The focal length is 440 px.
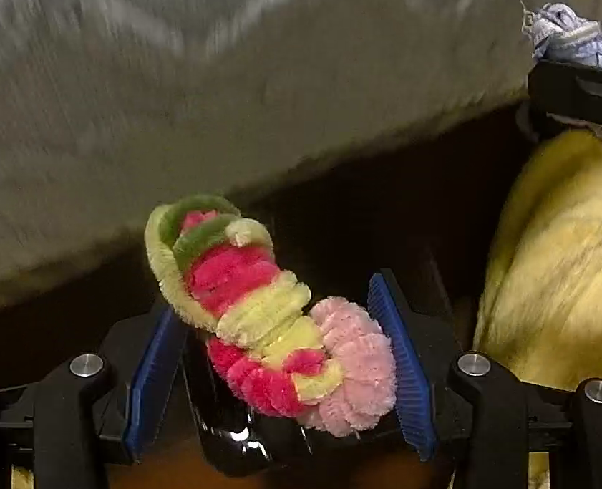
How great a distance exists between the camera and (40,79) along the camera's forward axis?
0.099 metres

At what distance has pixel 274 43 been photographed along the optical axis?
13.1cm

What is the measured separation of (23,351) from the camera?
0.335 metres

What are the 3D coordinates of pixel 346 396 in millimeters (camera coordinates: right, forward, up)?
(10, 92, -33)

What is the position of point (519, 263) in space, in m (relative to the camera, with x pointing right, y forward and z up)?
(0.232, 0.430, -0.028)

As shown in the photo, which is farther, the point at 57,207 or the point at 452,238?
the point at 452,238

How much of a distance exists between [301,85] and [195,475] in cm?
42.1

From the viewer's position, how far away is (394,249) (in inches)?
13.21

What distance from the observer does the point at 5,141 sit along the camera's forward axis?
108 mm

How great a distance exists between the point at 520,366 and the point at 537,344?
25mm

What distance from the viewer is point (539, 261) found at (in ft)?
1.334

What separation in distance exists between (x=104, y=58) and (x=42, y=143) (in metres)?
0.035

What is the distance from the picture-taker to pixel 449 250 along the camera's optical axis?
20.40 inches

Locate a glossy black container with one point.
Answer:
(252, 438)

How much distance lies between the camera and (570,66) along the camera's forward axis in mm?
115

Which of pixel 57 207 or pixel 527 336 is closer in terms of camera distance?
pixel 57 207

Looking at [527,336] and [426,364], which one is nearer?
[426,364]

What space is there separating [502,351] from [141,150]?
1.223ft
